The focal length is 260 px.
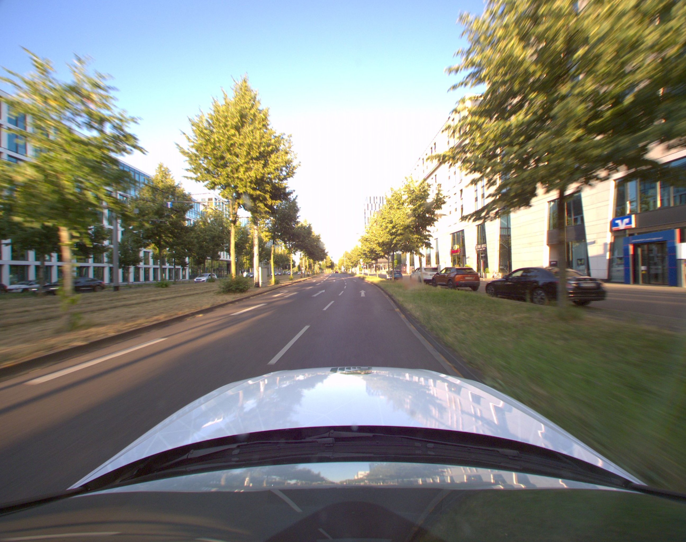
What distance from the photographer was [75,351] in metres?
4.75

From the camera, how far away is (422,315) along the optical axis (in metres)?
7.64

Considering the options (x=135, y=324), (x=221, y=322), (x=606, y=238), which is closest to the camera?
(x=135, y=324)

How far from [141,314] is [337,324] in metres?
6.37

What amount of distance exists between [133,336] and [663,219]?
988 inches

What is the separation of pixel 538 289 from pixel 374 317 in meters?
6.28

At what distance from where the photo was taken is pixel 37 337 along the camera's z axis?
530 cm

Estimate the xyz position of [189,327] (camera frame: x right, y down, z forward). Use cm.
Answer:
(-433, 158, 703)

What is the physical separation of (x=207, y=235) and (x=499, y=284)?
116 ft

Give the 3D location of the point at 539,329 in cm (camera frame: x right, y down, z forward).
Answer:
(425, 131, 570)

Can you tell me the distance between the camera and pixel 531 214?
24407mm

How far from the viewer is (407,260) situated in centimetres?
6794

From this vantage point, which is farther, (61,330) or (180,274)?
(180,274)

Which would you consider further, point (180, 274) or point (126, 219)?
point (180, 274)

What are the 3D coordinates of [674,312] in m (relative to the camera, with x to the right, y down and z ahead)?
(9.58, 1.25, 7.53)

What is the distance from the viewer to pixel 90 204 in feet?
19.5

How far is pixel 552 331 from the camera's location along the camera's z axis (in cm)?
547

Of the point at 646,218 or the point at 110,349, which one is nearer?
the point at 110,349

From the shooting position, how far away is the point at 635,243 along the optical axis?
16208mm

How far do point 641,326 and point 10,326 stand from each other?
15919 millimetres

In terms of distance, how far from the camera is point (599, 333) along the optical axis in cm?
504

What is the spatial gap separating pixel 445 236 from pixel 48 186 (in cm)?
4499

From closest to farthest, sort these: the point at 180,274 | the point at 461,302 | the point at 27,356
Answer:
the point at 27,356
the point at 461,302
the point at 180,274
